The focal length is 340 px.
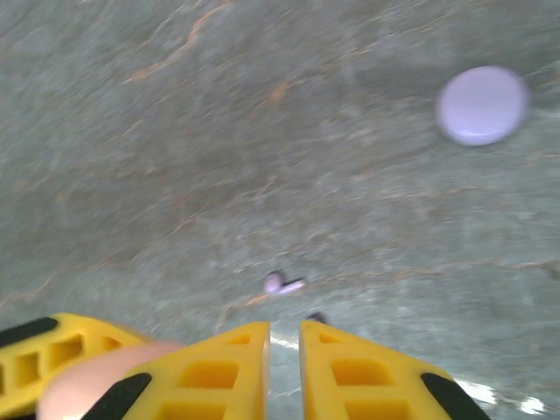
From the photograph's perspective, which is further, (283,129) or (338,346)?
(283,129)

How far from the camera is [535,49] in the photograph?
0.22 m

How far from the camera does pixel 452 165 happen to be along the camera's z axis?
23.7 centimetres

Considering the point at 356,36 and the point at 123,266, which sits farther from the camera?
the point at 123,266

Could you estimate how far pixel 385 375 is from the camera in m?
0.07

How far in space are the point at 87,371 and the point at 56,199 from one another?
393mm

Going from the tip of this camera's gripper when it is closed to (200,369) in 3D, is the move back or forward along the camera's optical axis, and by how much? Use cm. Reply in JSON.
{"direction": "back", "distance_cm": 2.3}

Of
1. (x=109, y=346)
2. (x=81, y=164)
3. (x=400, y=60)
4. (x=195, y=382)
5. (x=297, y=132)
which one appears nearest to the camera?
(x=195, y=382)

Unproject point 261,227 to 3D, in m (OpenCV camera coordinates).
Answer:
(-0.020, 0.018, 0.300)

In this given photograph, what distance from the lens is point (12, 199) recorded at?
456mm

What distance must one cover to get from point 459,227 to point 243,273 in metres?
0.18

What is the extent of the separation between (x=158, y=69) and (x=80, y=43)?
0.13 m

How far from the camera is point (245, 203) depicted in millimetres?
307

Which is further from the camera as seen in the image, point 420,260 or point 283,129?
point 283,129

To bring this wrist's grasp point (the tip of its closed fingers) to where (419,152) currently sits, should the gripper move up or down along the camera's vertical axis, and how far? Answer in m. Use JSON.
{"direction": "up", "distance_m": 0.075}

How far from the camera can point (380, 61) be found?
25.6 cm

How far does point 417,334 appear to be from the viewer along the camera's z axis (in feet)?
0.82

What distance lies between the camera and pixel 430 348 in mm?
245

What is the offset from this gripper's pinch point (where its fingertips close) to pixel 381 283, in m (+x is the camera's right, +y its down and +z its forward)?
(0.074, 0.022, 0.165)

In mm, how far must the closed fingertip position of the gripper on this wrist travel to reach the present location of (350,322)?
192

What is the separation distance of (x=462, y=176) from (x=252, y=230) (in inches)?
6.76

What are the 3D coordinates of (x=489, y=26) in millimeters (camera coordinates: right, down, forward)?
(138, -121, 227)

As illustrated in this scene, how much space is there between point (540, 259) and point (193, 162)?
0.29 m

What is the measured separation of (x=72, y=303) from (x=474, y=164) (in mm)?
448

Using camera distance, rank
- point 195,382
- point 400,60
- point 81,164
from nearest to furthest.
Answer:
point 195,382
point 400,60
point 81,164

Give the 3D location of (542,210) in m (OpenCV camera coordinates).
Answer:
(0.165, 0.002, 0.217)

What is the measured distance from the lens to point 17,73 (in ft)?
1.47
